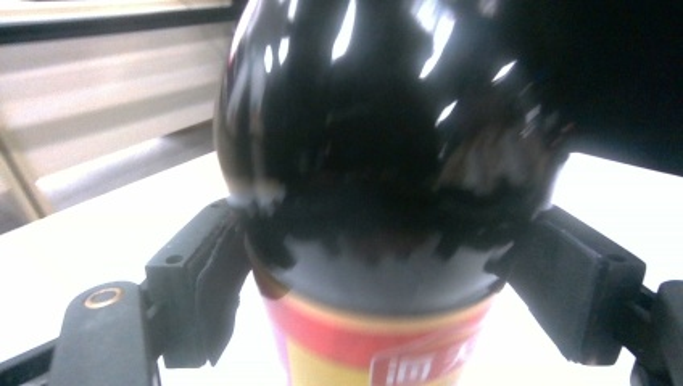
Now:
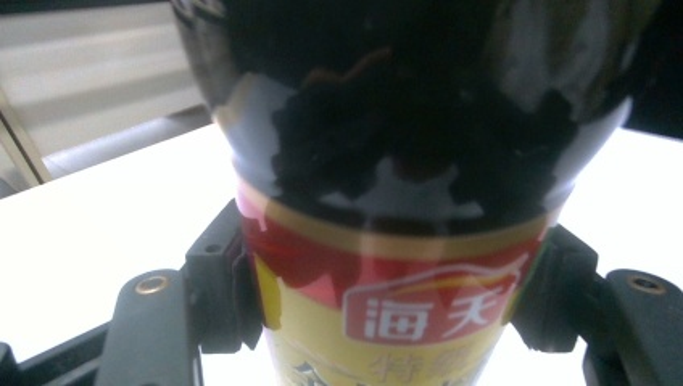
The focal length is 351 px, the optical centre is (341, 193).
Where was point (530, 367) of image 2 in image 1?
out of view
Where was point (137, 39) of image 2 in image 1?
[134, 62]
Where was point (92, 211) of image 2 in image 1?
[97, 246]
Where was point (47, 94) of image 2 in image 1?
[44, 116]
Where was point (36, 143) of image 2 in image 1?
[31, 165]
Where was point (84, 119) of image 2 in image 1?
[80, 141]
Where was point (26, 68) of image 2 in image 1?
[24, 92]
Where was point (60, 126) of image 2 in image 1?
[56, 148]
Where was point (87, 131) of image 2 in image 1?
[83, 152]
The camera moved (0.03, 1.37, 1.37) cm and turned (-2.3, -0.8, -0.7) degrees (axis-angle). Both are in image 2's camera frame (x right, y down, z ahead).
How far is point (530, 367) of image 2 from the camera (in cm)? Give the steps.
Match in image 1: out of view, so can't triangulate
Depth: about 16.3 cm
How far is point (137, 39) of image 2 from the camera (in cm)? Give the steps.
Match in image 1: (134, 62)
Lens distortion: small
Corrected for the turn = (134, 62) rotated by (2.3, 0.8, 0.7) degrees = (139, 44)
Disparity in y = 44 - 39 = 5 px, too small to triangulate
Depth: about 121.7 cm
